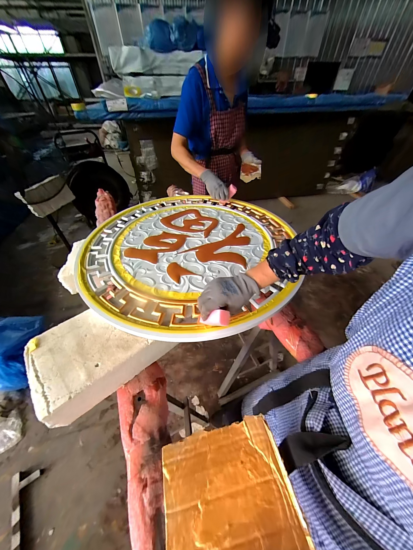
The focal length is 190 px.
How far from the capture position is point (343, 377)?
0.216 meters

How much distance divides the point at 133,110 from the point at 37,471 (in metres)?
2.799

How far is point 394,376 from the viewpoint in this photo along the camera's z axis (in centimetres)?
16.1

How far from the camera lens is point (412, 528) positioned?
0.596 ft

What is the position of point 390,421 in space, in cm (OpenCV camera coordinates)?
(16.0, 12.8, 16.2)

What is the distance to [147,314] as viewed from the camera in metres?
0.499

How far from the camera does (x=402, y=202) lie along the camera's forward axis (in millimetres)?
220

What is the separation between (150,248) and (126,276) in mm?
160

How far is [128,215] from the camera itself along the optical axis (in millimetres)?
899

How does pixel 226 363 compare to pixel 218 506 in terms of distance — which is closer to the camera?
pixel 218 506

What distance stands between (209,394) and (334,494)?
100.3 cm

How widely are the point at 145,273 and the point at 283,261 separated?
425 millimetres

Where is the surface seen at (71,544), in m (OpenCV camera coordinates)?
(-0.569, 1.136, 0.782)

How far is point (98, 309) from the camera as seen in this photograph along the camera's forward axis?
19.78 inches

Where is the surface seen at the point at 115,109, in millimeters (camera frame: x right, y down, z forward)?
(-916, -1668, 1874)

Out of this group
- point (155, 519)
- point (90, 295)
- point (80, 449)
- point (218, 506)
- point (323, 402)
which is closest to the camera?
point (218, 506)

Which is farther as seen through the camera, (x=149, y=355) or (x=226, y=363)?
(x=226, y=363)

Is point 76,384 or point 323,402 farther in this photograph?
point 76,384

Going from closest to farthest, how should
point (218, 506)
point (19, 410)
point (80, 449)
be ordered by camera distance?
point (218, 506), point (80, 449), point (19, 410)

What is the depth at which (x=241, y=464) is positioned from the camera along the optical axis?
25.1 cm

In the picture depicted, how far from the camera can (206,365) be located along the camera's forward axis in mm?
1234

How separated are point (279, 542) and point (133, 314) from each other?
445 mm

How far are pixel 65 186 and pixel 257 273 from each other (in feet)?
7.515
